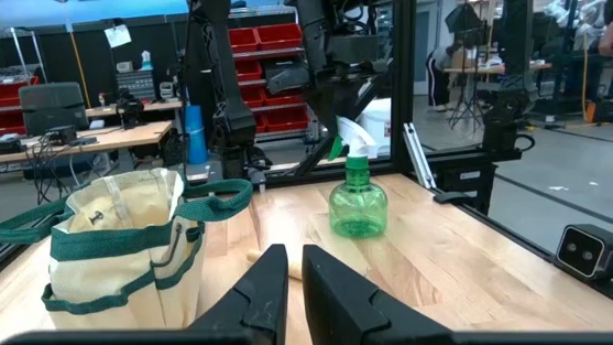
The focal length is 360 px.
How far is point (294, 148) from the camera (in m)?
4.408
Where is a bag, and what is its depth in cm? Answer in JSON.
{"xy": [127, 240], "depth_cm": 25.7}
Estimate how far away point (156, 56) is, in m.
4.411
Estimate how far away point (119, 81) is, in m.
4.349
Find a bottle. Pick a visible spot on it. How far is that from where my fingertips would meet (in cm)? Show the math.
Where the fingertips would meet: at (296, 264), depth: about 11.0 cm
Bottle: at (357, 197), depth: about 50.1 cm
Forward = object depth - fingertip depth = 50.1 - 11.0 = 39.1 cm
Right of the fingertips: about 12.1 cm
Down from the fingertips: about -2.4 cm
Total distance = sqrt(forward^2 + right^2 + down^2) = sqrt(39.1^2 + 12.1^2 + (-2.4)^2) = 41.0 cm
